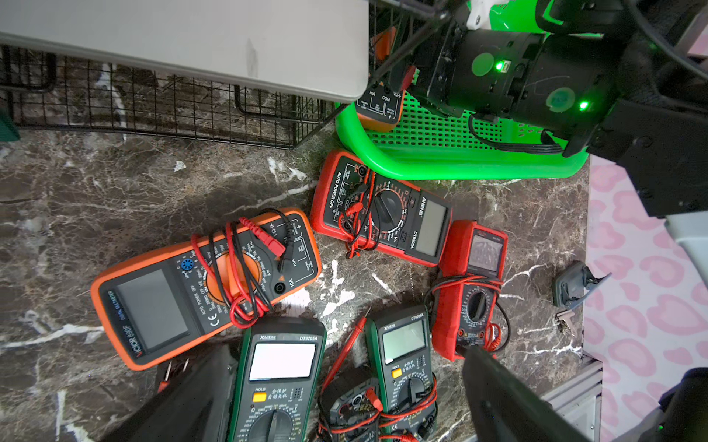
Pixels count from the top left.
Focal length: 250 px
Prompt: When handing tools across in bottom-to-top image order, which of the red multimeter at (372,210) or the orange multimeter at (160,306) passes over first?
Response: the orange multimeter

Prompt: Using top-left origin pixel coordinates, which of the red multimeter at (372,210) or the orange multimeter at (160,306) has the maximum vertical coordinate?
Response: the orange multimeter

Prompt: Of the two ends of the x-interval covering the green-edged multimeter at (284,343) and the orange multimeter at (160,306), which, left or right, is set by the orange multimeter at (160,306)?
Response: left

